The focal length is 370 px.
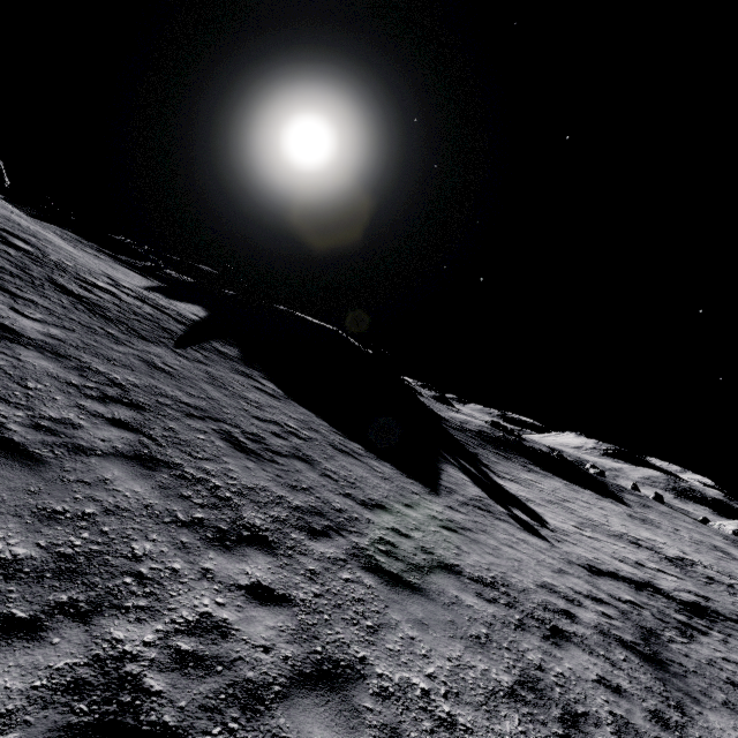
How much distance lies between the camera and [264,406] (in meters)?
12.1

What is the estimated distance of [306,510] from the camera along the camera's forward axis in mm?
6941

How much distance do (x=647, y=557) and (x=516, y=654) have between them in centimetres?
1683

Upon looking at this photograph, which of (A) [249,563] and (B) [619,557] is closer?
(A) [249,563]

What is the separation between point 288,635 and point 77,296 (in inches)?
555

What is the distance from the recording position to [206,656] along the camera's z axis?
337cm

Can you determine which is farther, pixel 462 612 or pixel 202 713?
pixel 462 612

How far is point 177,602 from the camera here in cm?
378

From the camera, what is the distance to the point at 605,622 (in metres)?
8.30

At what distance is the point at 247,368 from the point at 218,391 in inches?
204

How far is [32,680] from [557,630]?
7778 millimetres

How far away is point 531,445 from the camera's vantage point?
47344 millimetres

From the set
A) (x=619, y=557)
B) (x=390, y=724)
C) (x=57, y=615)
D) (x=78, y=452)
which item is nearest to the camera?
(x=57, y=615)

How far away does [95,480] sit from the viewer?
4875 millimetres

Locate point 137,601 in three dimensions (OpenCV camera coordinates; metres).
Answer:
(-2.25, 2.26, 3.59)

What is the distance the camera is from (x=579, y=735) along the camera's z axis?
14.9 ft

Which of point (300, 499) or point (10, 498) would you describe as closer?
point (10, 498)

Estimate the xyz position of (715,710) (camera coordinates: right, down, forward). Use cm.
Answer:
(620, 612, 661)

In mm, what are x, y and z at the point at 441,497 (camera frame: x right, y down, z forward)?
(2399, 4279, 12281)

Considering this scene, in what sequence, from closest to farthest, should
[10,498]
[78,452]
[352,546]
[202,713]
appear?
[202,713], [10,498], [78,452], [352,546]

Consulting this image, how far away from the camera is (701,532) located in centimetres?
4078

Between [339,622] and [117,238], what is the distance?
167 ft

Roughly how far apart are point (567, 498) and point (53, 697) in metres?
29.9
